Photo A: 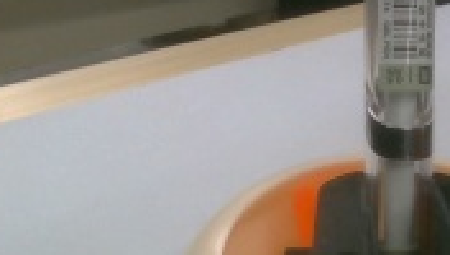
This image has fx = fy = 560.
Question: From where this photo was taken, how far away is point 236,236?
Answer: about 12.2 cm

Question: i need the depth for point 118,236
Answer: about 27.4 cm

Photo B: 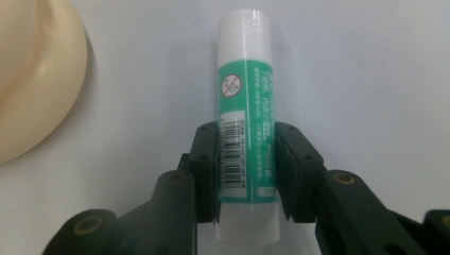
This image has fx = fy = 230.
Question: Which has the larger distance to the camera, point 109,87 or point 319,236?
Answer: point 109,87

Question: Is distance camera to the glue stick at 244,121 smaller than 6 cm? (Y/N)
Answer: N

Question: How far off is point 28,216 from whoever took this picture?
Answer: about 10.5 cm

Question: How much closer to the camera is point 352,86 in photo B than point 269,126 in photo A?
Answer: 24.2 cm

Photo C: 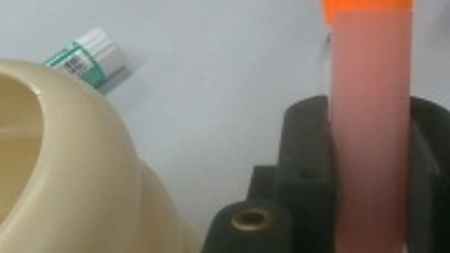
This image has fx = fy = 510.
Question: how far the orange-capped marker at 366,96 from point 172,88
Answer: about 20.3 cm

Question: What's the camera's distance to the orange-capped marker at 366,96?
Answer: about 8.2 cm

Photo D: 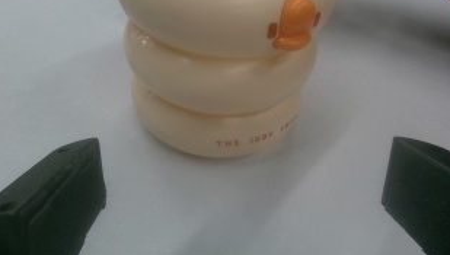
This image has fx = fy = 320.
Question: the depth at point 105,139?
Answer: about 18.4 cm

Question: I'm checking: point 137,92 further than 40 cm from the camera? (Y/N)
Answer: N

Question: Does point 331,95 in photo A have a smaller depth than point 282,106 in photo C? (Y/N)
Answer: N

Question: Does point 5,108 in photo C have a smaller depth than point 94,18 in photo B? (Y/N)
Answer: N

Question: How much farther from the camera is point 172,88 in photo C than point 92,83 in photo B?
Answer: 15.7 cm

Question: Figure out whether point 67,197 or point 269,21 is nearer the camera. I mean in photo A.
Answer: point 67,197

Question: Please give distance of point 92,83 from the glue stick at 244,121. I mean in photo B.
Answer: about 9.1 cm

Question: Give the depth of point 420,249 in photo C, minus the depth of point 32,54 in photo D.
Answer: -15.6 cm

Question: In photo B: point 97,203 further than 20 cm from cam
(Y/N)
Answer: N

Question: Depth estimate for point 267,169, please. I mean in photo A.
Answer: about 31.7 cm

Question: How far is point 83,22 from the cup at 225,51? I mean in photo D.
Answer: about 20.4 cm

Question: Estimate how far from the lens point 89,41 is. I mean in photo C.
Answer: about 28.1 cm

